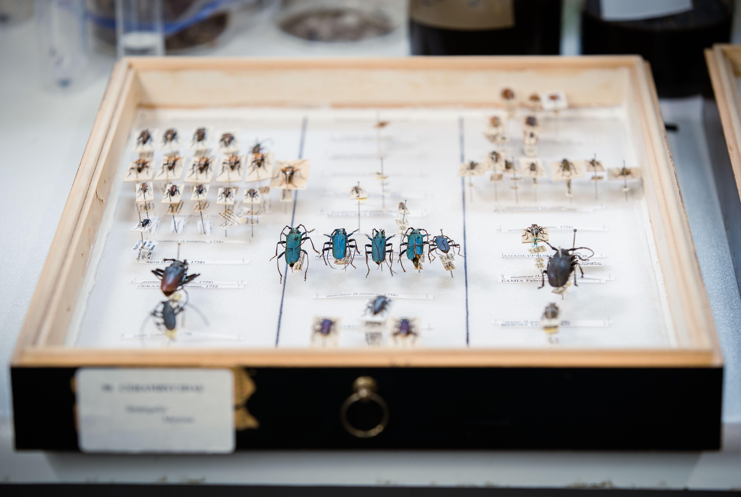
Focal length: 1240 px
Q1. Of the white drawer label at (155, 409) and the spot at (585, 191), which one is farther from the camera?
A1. the spot at (585, 191)

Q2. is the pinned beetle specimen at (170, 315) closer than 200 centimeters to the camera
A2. yep

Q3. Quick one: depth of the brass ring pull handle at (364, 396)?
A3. approx. 73.8 centimeters

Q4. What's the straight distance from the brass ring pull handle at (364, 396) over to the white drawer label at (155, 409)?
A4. approx. 12.6 centimeters

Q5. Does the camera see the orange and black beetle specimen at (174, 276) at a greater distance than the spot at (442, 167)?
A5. nope

